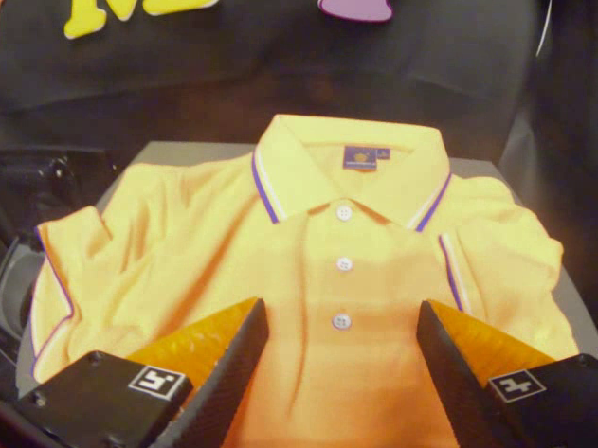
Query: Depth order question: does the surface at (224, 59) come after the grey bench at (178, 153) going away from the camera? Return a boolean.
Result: True
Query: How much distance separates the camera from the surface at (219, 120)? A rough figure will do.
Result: 59 cm.
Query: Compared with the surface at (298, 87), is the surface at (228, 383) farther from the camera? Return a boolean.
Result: False
